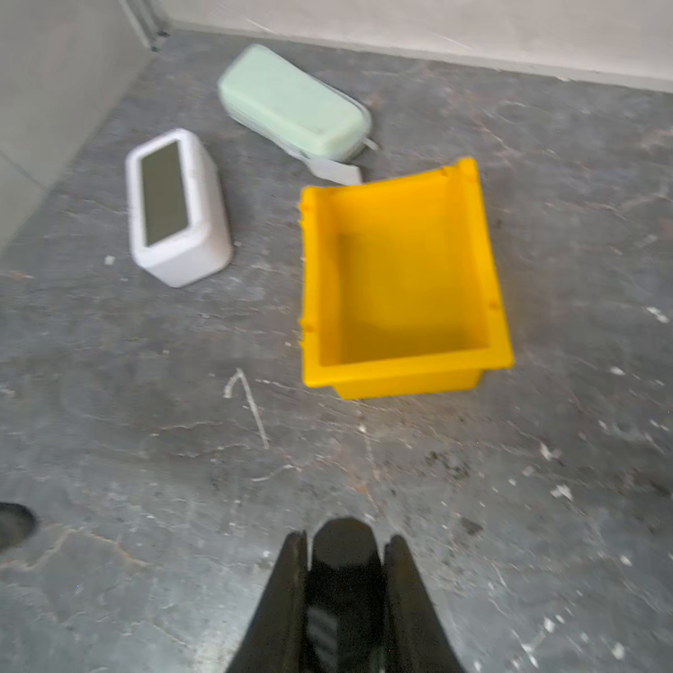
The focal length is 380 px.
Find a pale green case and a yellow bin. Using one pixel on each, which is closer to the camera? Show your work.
Pale green case: pixel (272, 96), depth ≈ 37.4 cm
Yellow bin: pixel (403, 323), depth ≈ 30.8 cm
Comparison: 30.8 < 37.4
Answer: yellow bin
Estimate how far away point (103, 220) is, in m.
0.420
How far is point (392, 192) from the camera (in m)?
0.307
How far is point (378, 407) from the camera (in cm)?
28.9
